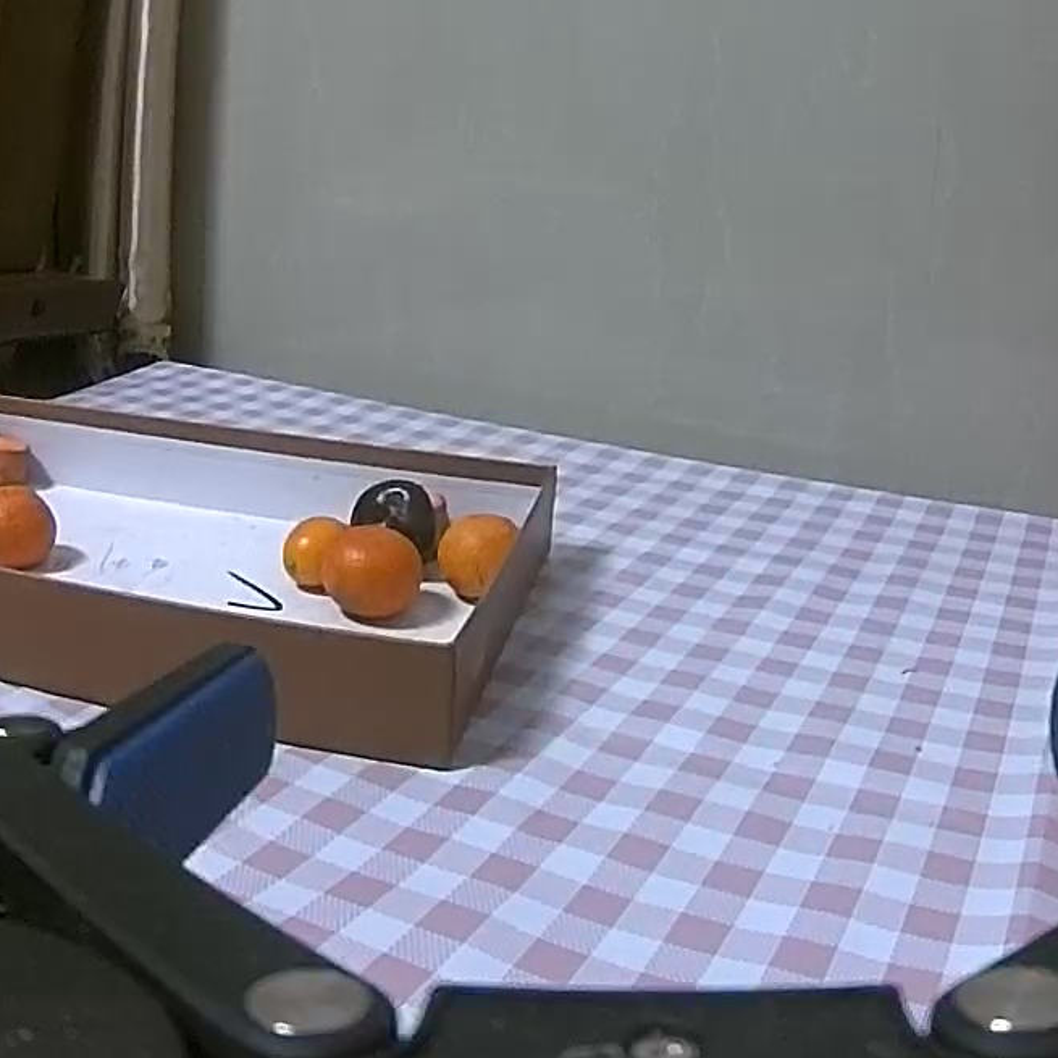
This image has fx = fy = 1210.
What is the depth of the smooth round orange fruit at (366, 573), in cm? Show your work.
True size ≈ 4.2 cm
Edge pixels: (322, 573), (422, 573)
Size in the image = 422 - 322 = 100 px
Distance from the camera = focal length · true size / size in the image = 1210 · 4.2 / 100 = 50.8 cm
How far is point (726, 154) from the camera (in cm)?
77.9
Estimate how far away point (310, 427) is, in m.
0.770
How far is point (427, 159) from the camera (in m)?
0.863
